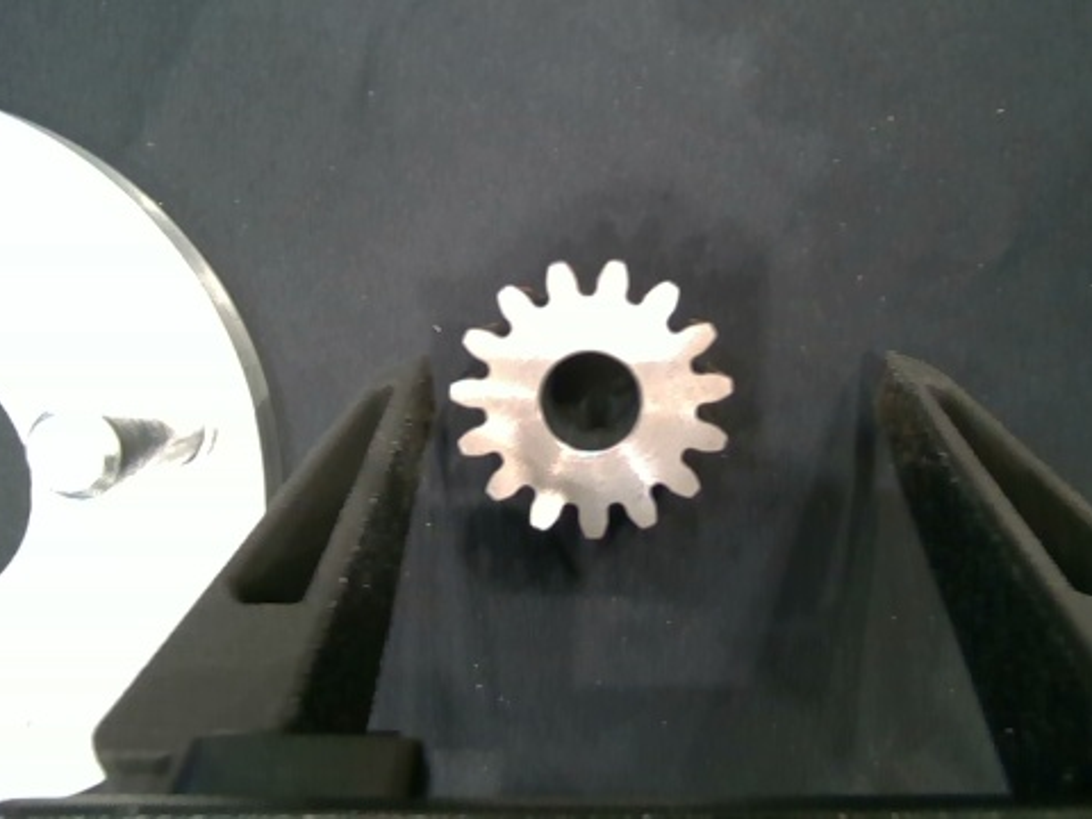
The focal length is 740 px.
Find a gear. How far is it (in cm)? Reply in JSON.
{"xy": [592, 390], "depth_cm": 13.4}
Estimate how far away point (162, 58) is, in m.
0.129
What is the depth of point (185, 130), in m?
0.131
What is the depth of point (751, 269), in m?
0.131
